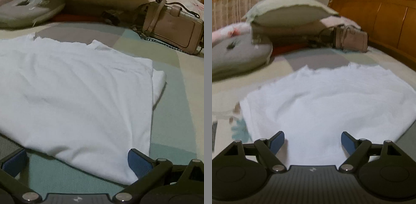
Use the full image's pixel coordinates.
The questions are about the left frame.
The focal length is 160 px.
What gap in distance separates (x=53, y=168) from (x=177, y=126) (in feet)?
0.534

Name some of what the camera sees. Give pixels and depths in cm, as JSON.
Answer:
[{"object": "pink handbag", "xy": [174, 26], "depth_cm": 43.3}]

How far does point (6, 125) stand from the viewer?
155mm

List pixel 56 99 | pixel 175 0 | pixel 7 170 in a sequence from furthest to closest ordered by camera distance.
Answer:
pixel 175 0 > pixel 56 99 > pixel 7 170

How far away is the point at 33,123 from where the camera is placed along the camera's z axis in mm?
162

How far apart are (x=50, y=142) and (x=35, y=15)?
1.682ft

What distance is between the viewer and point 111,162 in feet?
0.472

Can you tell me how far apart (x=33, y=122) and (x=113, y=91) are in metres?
0.125

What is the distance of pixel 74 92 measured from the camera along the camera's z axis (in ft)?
0.737

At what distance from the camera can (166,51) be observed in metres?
0.406

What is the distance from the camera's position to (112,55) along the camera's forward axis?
0.330 m

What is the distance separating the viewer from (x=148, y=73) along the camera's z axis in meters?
0.292

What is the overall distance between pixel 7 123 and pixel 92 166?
4.25 inches

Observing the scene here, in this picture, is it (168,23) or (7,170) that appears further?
(168,23)

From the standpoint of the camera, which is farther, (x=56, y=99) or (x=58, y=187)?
(x=56, y=99)

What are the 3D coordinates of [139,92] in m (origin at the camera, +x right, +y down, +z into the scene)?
(0.058, -0.015, 0.242)

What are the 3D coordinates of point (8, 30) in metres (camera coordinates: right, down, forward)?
(-0.335, -0.275, 0.473)

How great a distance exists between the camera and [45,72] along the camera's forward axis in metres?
0.255
